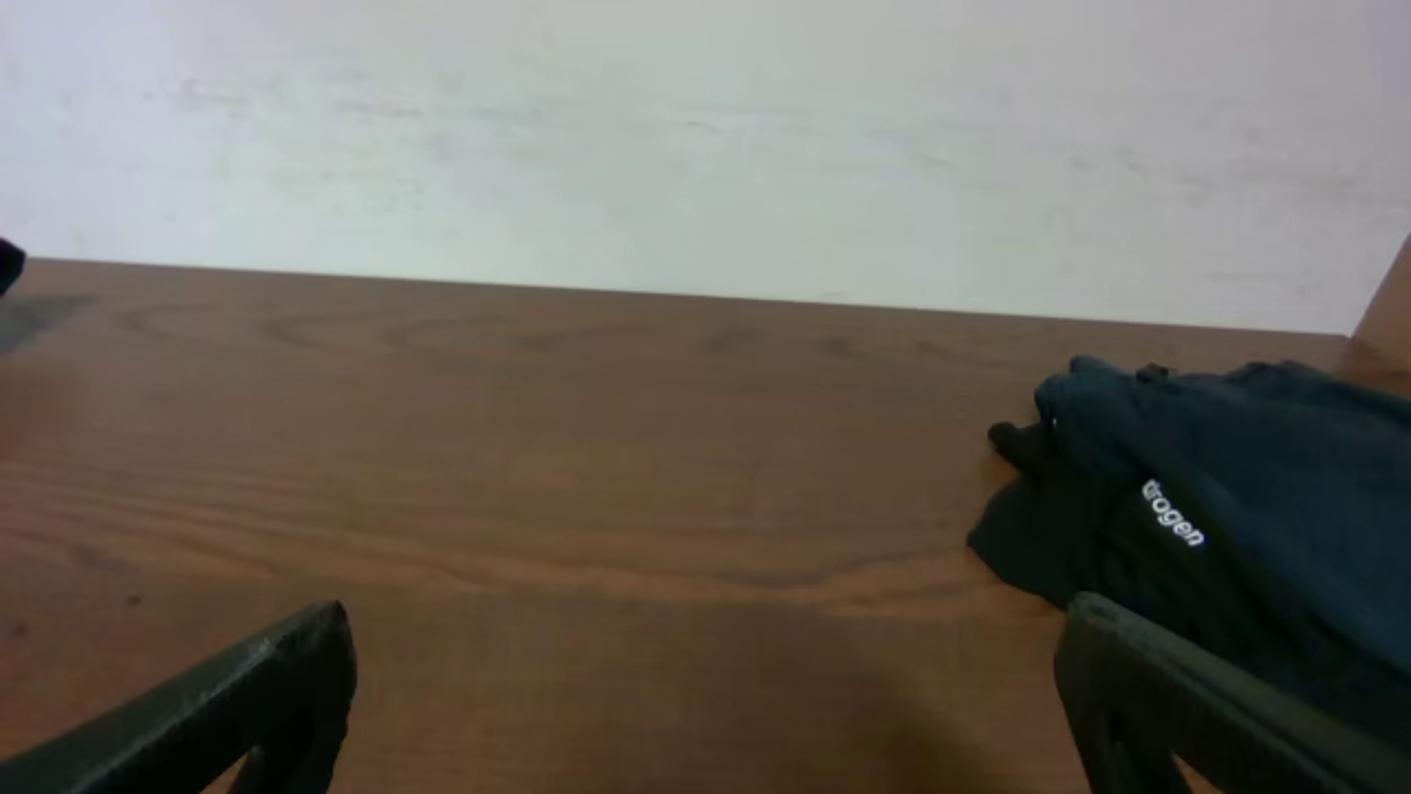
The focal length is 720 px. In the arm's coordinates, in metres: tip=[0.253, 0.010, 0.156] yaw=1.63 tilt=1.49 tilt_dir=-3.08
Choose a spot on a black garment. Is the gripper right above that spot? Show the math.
Black garment: at (1207, 503)
Going straight down, the gripper lands: below the picture
Offset right in the picture ≈ 0.228 m
Offset up in the picture ≈ 0.190 m
Picture right, in the arm's axes = (cos(yaw), sin(yaw)) = (cos(1.63), sin(1.63)) = (-0.059, 0.998)
Picture up, in the arm's axes = (-sin(yaw), cos(yaw)) = (-0.998, -0.059)
Move = offset right * picture right + offset up * picture up = 0.228 * (-0.059, 0.998) + 0.190 * (-0.998, -0.059) = (-0.203, 0.216) m
New position = tip + move = (0.253, 0.010) + (-0.203, 0.216) = (0.050, 0.226) m
Distance to move = sqrt((-0.203)^2 + 0.216^2) = 0.296 m
Lined up (within 0.02 m)? 0.296 >= 0.02, so no
